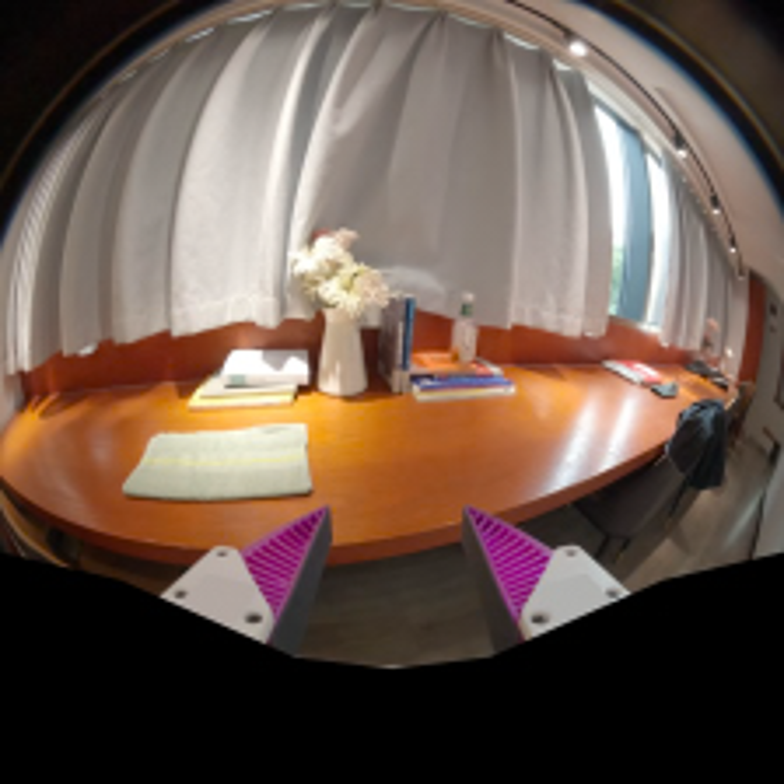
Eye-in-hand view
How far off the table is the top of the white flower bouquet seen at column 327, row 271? 38.1 cm.
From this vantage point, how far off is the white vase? 73.0 cm.
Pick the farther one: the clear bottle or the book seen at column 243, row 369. The clear bottle.
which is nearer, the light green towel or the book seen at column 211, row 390 The light green towel.
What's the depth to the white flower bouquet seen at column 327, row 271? 61.5 cm.
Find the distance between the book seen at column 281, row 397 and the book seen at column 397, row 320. 33.1 cm.
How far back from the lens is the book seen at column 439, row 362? 86.7 cm.
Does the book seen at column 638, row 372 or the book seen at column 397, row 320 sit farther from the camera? The book seen at column 638, row 372.
